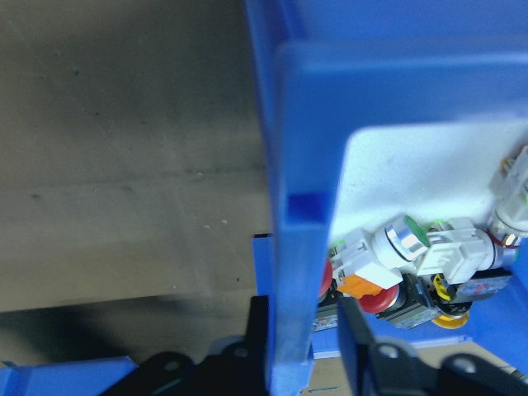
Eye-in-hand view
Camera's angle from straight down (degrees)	46
